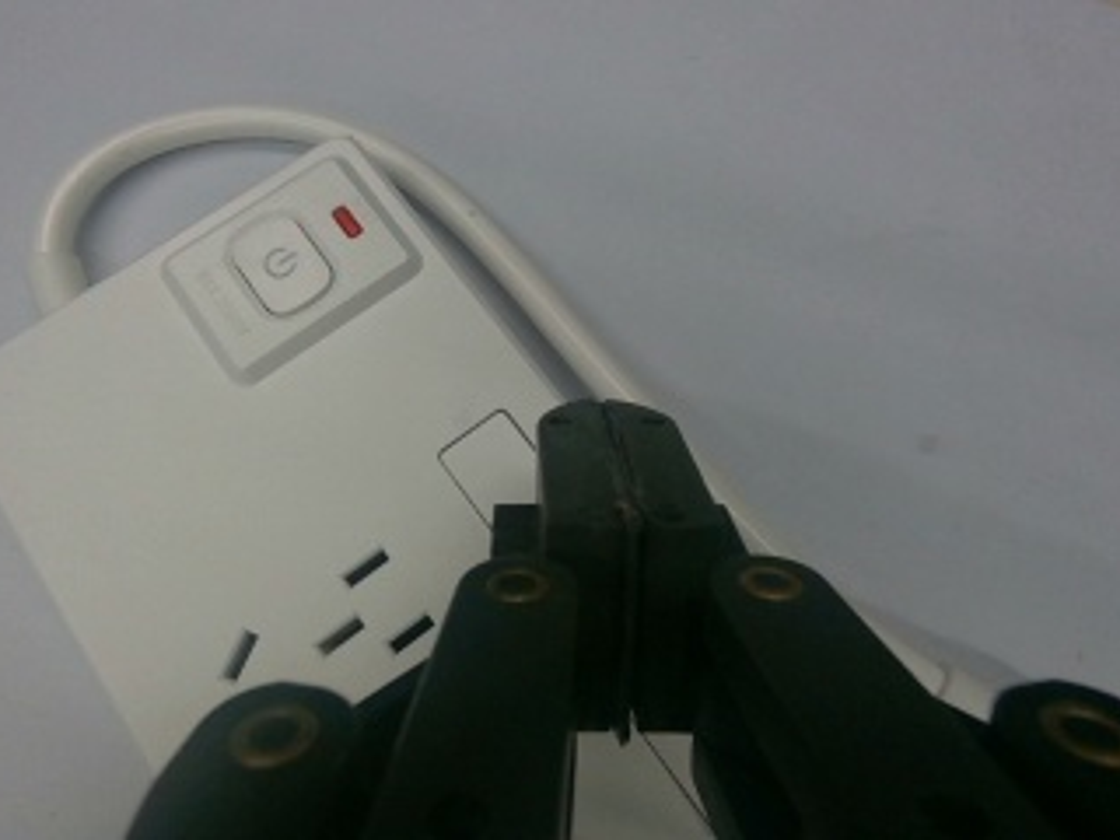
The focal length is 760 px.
What is the depth value of the red indicator light @ (x=341, y=215) (cm)? Roughly is fine.
13 cm

Does the switch @ (x=281, y=264) stretch wider than 3 cm? Return a boolean.
false

For this image, determine the depth of the switch @ (x=281, y=264). Use cm. Roughly is fine.
13 cm

